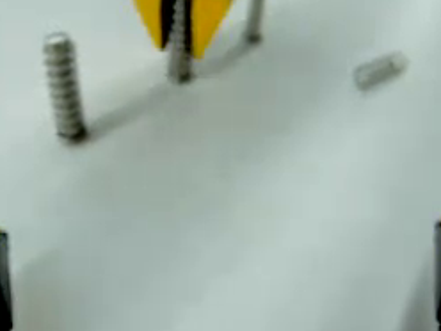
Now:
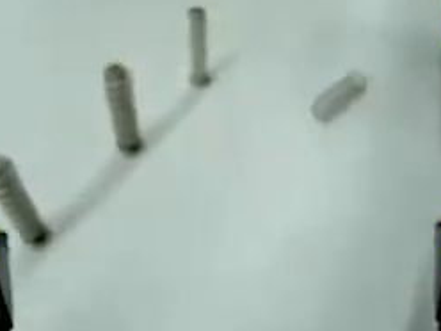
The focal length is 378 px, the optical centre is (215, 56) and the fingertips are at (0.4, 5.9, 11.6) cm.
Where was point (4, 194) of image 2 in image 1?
[58, 73]
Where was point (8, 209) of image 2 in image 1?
[56, 91]
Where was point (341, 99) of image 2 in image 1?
[381, 73]
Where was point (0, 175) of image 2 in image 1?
[60, 50]
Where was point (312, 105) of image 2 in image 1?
[353, 73]
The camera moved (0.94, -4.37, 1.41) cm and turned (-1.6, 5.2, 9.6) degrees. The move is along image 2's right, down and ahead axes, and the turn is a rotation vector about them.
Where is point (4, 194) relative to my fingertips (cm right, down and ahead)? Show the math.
Same point in image 1: (58, 73)
Lens distortion: too large to triangulate
Depth by eye ≈ 13.8 cm
Right of the camera ≈ -9.1 cm
Down from the camera ≈ 6.0 cm
Offset = (right, down, depth) − fingertips = (-9.1, 6.0, 13.8) − (0.4, 5.9, 11.6) = (-9.5, 0.1, 2.2) cm
Between the fingers? no
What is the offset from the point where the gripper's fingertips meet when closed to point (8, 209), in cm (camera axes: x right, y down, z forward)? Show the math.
Same point in image 1: (56, 91)
Lens distortion: too large to triangulate
Depth by eye ≈ 14.3 cm
Right of the camera ≈ -9.4 cm
Down from the camera ≈ 6.9 cm
Offset = (right, down, depth) − fingertips = (-9.4, 6.9, 14.3) − (0.4, 5.9, 11.6) = (-9.8, 1.0, 2.7) cm
Between the fingers? no
